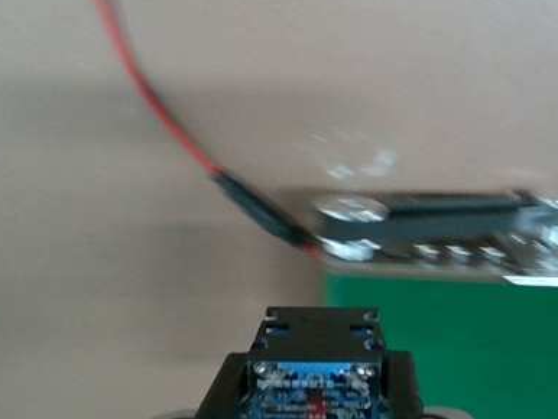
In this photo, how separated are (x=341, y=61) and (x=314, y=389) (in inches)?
7.31

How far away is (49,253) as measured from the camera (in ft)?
1.075

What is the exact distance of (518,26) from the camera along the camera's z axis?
26.2cm

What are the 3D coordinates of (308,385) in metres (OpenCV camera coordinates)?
(0.007, 0.042, 0.136)

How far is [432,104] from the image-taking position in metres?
0.279

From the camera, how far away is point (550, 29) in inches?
10.27

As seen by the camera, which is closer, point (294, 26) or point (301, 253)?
point (294, 26)

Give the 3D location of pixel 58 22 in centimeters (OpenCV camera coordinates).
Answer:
(-10.9, -9.4, 28.9)

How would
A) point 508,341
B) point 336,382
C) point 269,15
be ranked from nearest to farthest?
point 336,382
point 508,341
point 269,15

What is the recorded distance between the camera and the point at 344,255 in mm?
240

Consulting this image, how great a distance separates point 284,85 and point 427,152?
0.270 ft

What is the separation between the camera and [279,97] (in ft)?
0.943

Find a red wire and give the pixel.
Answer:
(149,96)

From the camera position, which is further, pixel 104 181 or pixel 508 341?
pixel 104 181

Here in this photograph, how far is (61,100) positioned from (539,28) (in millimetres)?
247

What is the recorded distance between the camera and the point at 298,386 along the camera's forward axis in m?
0.137

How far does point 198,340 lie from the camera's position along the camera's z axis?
335mm

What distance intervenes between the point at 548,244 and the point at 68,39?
25.7 cm
